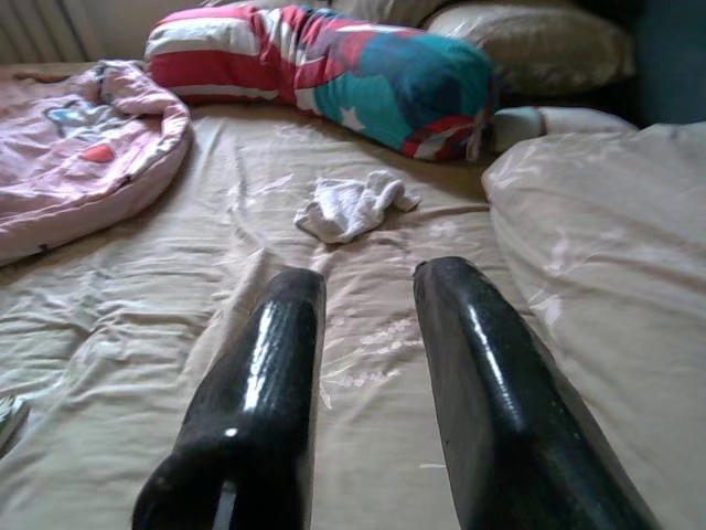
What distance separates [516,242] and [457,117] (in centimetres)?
27.6

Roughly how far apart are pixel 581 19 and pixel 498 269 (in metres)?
0.635

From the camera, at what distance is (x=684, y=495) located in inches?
10.28

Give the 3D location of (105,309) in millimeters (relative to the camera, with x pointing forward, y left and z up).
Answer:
(587, 329, -66)

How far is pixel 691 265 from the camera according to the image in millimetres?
407

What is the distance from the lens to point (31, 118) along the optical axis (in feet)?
3.083

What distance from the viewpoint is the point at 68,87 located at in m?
1.084

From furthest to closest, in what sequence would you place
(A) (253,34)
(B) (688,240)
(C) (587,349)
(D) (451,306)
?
(A) (253,34) > (B) (688,240) > (C) (587,349) > (D) (451,306)

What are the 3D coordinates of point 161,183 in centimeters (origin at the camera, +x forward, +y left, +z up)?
(77.9, 33.7, 13.5)

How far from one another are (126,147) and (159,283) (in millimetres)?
424

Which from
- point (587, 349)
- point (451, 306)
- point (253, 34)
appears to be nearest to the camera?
point (451, 306)

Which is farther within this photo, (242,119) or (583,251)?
(242,119)

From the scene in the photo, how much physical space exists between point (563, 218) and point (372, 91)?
42.8 cm

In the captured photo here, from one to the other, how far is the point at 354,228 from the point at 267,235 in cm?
13.7

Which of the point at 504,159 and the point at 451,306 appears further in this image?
the point at 504,159

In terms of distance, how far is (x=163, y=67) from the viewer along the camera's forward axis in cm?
103.2

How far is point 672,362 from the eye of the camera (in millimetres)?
328

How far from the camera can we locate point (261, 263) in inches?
24.59

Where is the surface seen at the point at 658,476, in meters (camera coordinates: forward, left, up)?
(0.272, -0.189, -0.134)

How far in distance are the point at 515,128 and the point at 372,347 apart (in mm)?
529

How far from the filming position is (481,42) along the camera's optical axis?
0.873 metres

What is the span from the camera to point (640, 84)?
34.21 inches

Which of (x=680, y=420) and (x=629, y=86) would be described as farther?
(x=629, y=86)
